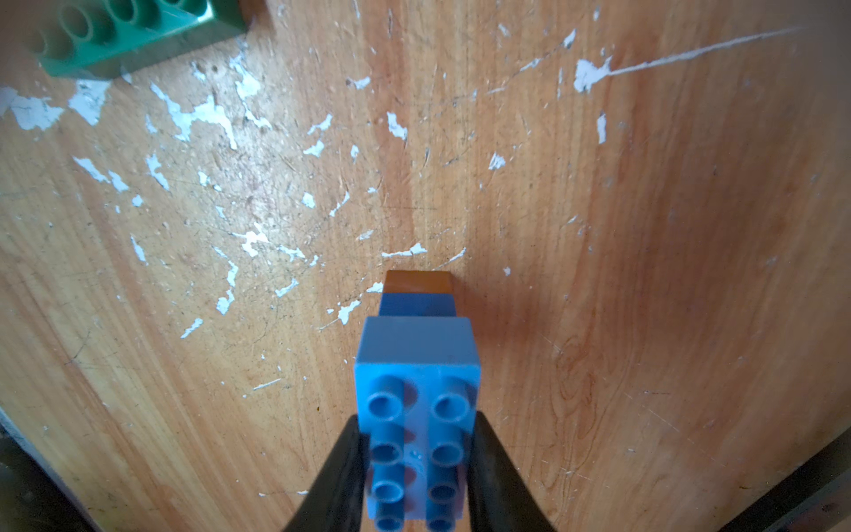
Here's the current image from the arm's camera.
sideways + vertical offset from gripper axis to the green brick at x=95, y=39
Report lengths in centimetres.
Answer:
Roughly 10.4 cm to the left and 10.4 cm up.
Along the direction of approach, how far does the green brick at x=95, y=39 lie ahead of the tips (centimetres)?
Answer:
Approximately 5.1 cm.
